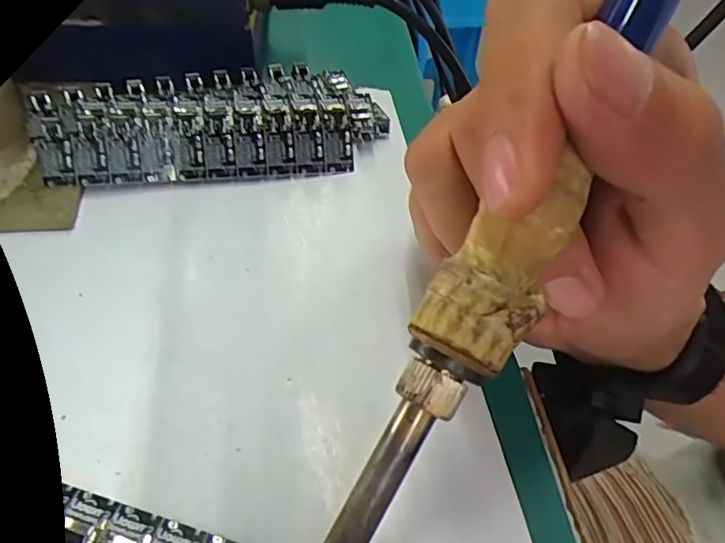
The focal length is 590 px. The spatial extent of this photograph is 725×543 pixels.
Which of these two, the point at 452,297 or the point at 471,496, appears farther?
the point at 471,496

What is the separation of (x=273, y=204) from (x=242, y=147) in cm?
2.4

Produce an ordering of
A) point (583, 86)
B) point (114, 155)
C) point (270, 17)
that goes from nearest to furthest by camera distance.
point (583, 86) → point (114, 155) → point (270, 17)

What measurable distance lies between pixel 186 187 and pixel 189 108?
1.27 inches

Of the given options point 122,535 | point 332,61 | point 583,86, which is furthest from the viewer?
point 332,61

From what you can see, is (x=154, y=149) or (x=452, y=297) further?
(x=154, y=149)

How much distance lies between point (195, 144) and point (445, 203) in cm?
11.0

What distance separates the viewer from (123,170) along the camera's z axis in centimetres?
20.8

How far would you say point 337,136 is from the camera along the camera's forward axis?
22.3cm

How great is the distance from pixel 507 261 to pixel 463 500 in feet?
0.20

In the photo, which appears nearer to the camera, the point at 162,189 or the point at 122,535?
the point at 122,535

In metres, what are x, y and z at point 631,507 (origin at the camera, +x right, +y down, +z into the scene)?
(0.139, 0.122, 0.303)

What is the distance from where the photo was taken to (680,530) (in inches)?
11.69

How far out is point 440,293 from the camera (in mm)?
116

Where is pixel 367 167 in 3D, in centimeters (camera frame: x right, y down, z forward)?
(0.2, -4.1, 23.2)

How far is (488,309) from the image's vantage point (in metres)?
0.11

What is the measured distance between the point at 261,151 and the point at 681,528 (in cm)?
27.7

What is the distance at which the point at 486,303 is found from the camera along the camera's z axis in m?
0.11

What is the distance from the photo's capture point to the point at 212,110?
223 millimetres

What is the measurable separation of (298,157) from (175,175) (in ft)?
0.15

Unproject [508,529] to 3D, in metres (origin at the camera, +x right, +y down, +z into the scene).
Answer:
(0.034, 0.061, 0.138)

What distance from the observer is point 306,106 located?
230 mm

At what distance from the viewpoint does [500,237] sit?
115mm
